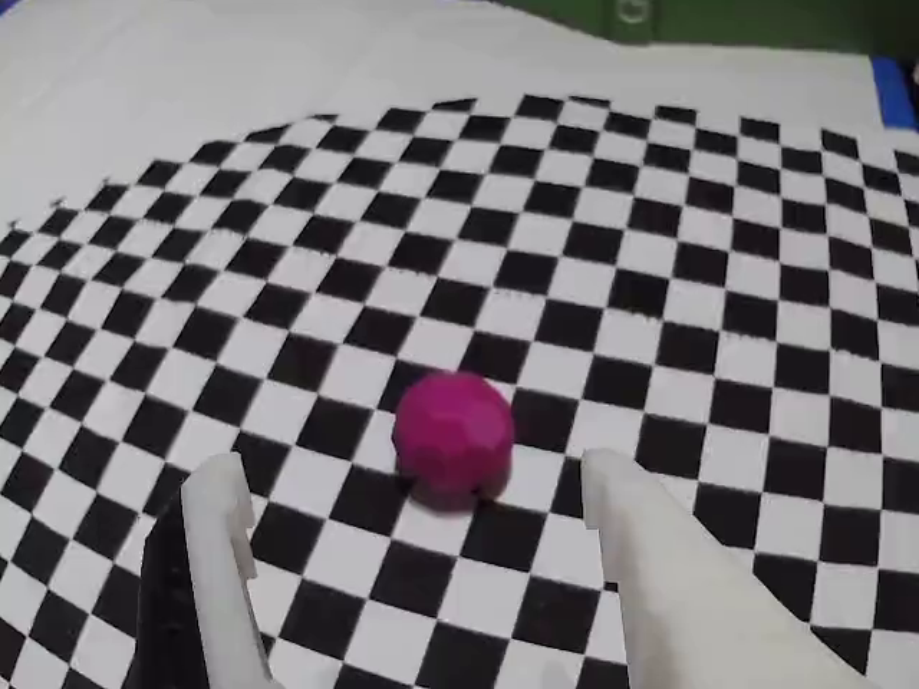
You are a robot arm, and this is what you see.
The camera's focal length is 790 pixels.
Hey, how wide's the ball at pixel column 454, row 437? Approximately 3.2 cm.
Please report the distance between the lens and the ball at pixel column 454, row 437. Approximately 20.2 cm.
